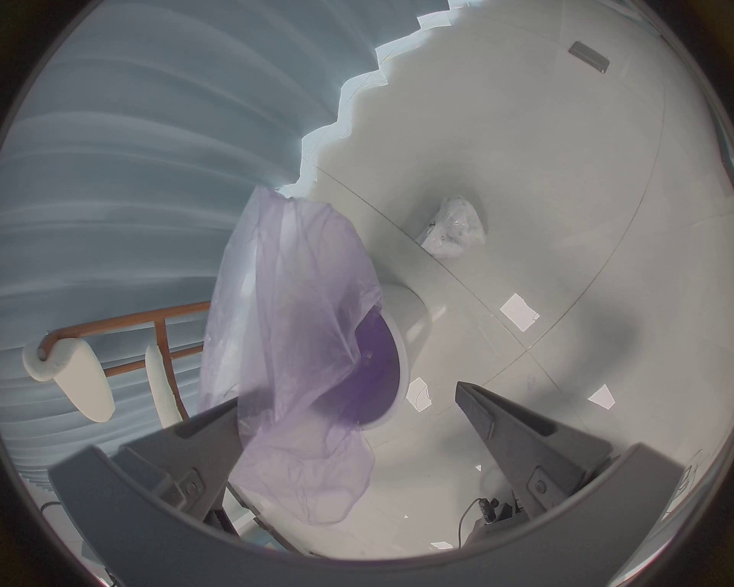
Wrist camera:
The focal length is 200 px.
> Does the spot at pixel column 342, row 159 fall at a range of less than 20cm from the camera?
Nope
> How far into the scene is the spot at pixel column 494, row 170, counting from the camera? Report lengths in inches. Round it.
12in
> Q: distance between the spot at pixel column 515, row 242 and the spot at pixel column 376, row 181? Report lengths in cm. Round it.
33cm
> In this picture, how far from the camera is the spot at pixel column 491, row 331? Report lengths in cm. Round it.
35cm
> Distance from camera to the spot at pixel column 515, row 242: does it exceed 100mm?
Yep
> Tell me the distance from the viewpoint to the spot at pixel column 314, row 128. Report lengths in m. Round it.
0.49m
